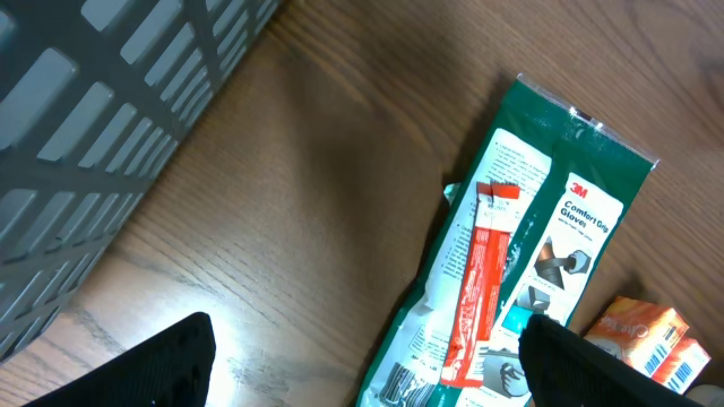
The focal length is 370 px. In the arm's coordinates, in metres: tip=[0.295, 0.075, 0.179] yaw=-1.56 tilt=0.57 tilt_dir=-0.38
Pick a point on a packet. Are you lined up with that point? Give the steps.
Packet: at (680, 369)
Where the gripper would land: (303, 264)
Offset right in the image ≈ 0.288 m
Offset up in the image ≈ -0.080 m
Image right, in the arm's axes = (cos(yaw), sin(yaw)) = (cos(-1.56), sin(-1.56)) = (0.011, -1.000)
Image up, in the arm's axes = (-sin(yaw), cos(yaw)) = (1.000, 0.011)
Move = offset right × image right + offset up × image up = 0.288 × (0.011, -1.000) + (-0.080) × (1.000, 0.011) = (-0.077, -0.289) m
Target = tip + move = (0.295, 0.075) + (-0.077, -0.289) = (0.218, -0.214) m
Distance to move = √((-0.077)² + (-0.289)²) = 0.299 m
Lined up (within 0.02 m)? 0.299 ≥ 0.02, so no
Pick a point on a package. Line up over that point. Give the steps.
Package: at (551, 153)
Where the gripper would land: (303, 264)
Offset right in the image ≈ 0.179 m
Offset up in the image ≈ 0.085 m
Image right, in the arm's axes = (cos(yaw), sin(yaw)) = (cos(-1.56), sin(-1.56)) = (0.011, -1.000)
Image up, in the arm's axes = (-sin(yaw), cos(yaw)) = (1.000, 0.011)
Move = offset right × image right + offset up × image up = 0.179 × (0.011, -1.000) + 0.085 × (1.000, 0.011) = (0.087, -0.178) m
Target = tip + move = (0.295, 0.075) + (0.087, -0.178) = (0.382, -0.103) m
Distance to move = √(0.087² + (-0.178)²) = 0.198 m
Lined up before the move (within 0.02 m)? 0.198 ≥ 0.02, so no
